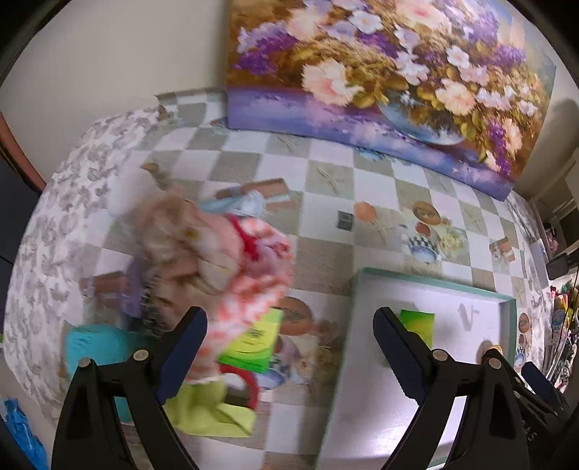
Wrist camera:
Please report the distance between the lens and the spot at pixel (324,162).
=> I'd estimate 0.301 m.
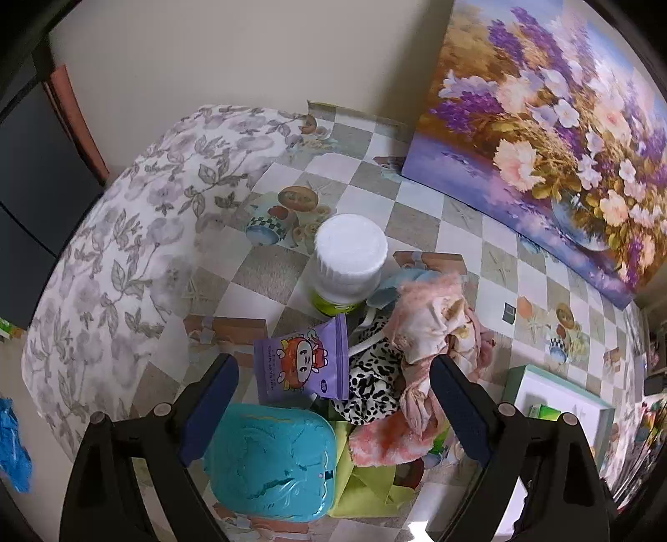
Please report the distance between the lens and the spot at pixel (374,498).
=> I'd estimate 0.163 m.
